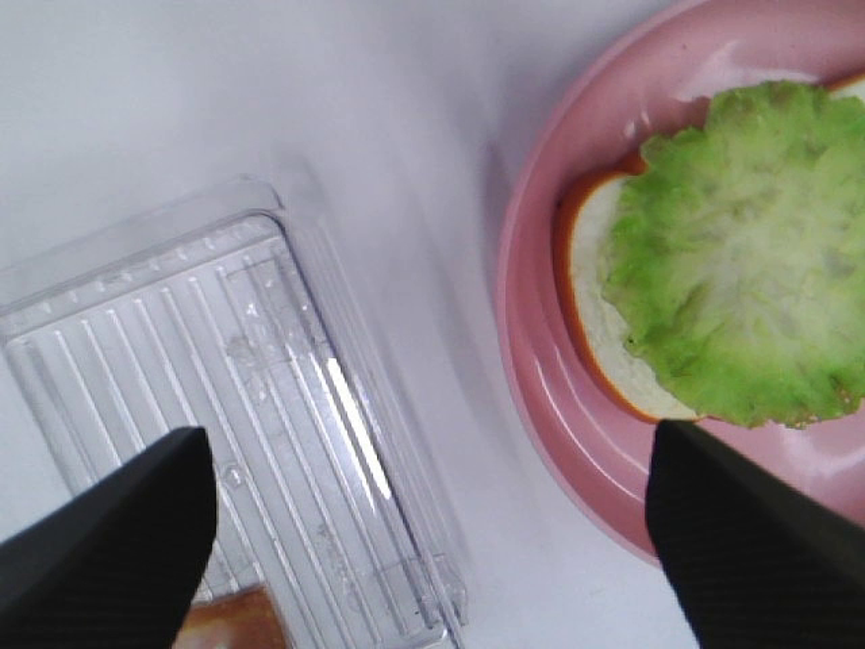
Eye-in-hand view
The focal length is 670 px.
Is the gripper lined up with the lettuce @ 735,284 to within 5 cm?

no

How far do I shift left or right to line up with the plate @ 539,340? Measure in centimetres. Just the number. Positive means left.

-4.2

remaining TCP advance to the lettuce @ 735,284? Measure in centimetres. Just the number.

11.2

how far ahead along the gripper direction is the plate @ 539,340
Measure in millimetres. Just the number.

120

